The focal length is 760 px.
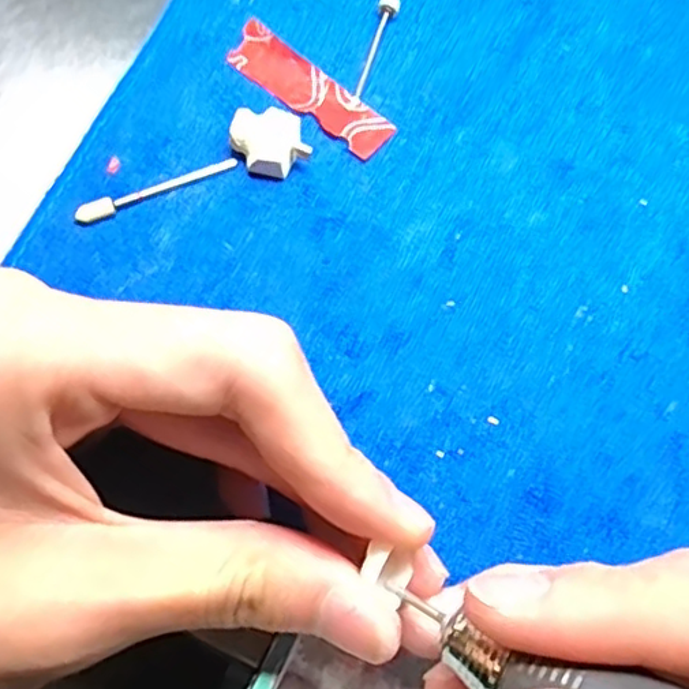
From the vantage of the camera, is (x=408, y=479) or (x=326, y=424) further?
(x=408, y=479)

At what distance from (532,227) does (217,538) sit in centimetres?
12.9

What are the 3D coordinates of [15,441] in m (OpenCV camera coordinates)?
(-0.054, 0.016, 0.124)

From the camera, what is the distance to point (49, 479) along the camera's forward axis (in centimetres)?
13.0

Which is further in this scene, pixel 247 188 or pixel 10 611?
pixel 247 188

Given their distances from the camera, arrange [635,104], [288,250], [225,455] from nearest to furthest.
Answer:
[225,455] < [288,250] < [635,104]

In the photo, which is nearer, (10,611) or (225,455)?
(10,611)

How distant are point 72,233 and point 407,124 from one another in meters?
0.104

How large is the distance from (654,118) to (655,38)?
3.4 cm

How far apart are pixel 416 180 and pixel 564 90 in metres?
0.059

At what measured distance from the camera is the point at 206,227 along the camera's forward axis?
217mm

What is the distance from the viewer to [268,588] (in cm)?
13.9

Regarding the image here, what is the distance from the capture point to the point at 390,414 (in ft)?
0.645

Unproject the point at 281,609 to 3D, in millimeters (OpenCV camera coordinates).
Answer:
(-12, 49, 140)

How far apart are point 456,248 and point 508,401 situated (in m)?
0.047

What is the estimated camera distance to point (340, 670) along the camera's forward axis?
166 mm

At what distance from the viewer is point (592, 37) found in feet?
0.814

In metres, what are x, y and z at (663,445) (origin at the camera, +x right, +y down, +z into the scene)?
(0.081, 0.026, 0.193)

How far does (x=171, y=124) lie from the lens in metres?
0.232

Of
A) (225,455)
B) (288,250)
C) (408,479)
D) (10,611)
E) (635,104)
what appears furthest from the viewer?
(635,104)

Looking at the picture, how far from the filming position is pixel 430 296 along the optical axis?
8.24 inches

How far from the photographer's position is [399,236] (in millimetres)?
216

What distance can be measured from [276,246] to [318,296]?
0.020 meters
